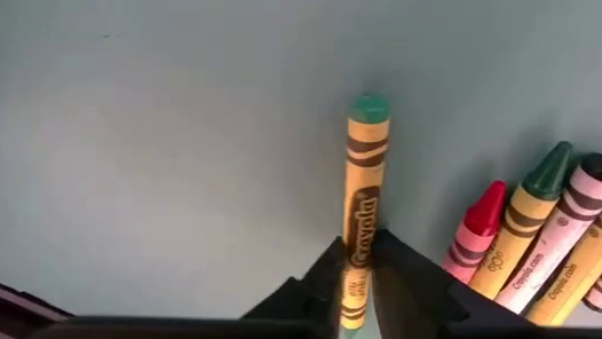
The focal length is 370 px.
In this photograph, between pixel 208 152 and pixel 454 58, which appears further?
pixel 208 152

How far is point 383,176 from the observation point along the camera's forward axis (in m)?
0.091

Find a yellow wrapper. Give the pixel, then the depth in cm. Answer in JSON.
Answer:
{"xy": [364, 172], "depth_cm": 8.4}

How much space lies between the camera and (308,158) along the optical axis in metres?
0.092

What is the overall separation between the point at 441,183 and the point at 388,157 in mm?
15

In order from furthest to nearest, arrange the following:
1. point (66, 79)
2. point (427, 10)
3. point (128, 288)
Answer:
point (128, 288) > point (66, 79) > point (427, 10)

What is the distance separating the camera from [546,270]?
0.296ft

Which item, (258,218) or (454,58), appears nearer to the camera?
(454,58)

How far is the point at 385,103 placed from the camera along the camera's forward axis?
7.8 cm

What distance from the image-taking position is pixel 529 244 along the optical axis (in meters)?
0.091

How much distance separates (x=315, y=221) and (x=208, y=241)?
0.119 ft

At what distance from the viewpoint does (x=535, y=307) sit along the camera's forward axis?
0.100m

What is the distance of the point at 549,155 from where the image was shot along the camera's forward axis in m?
0.079

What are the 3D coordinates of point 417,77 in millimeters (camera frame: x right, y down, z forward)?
(24, -19, 76)

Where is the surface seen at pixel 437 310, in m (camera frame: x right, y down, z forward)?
(0.023, 0.024, 0.060)

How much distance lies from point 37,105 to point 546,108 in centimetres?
12.2

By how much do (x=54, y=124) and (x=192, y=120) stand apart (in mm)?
41

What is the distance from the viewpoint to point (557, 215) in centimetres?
8.3
